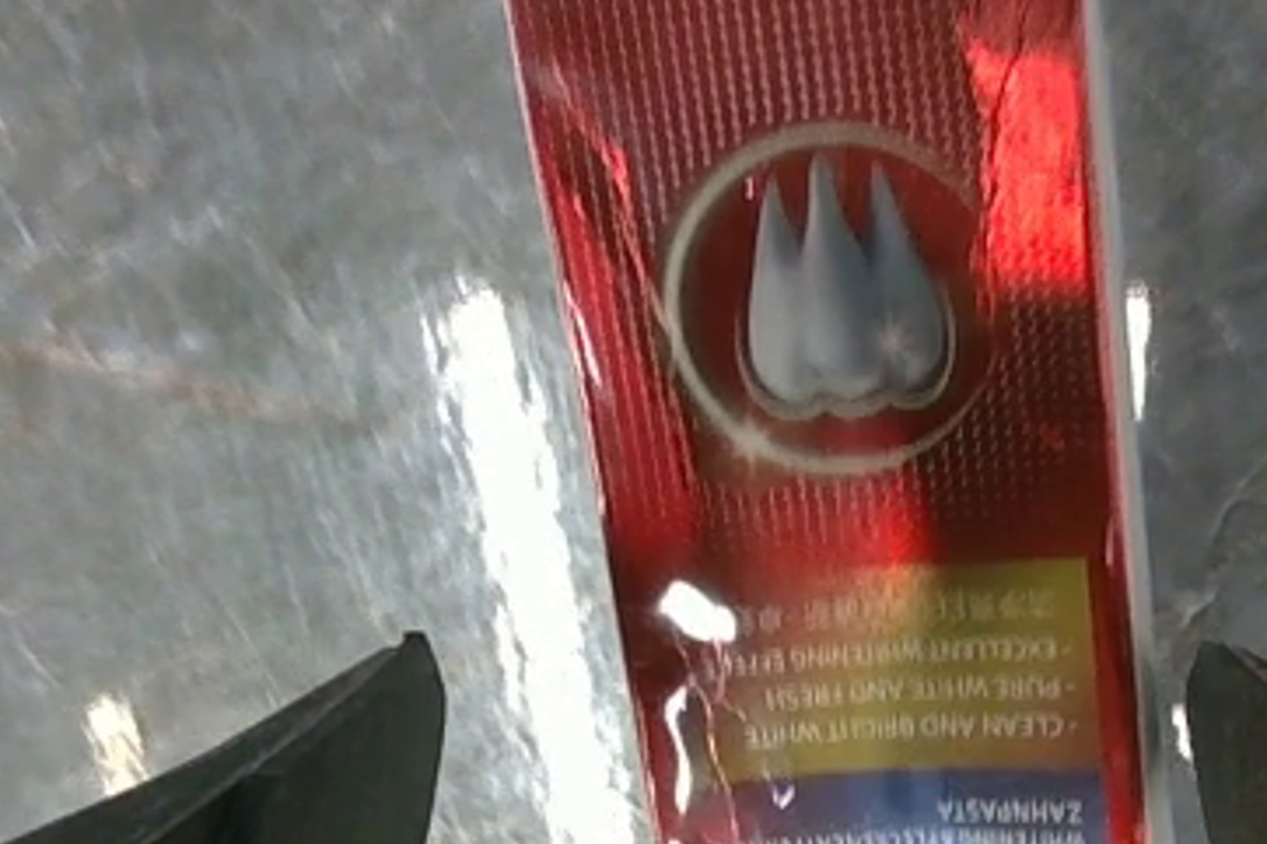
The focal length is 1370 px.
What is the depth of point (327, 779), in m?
0.115
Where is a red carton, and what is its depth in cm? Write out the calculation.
Location: (803, 29)
Opposite edges: (616, 587), (1131, 536)
Size in the image = √((1131 - 616)² + (587 - 536)²) = 518 px
Real size ≈ 5.4 cm
Distance = focal length × real size / size in the image = 1370 × 5.4 / 518 = 14.3 cm
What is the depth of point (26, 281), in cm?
18.7
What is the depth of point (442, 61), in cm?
17.5
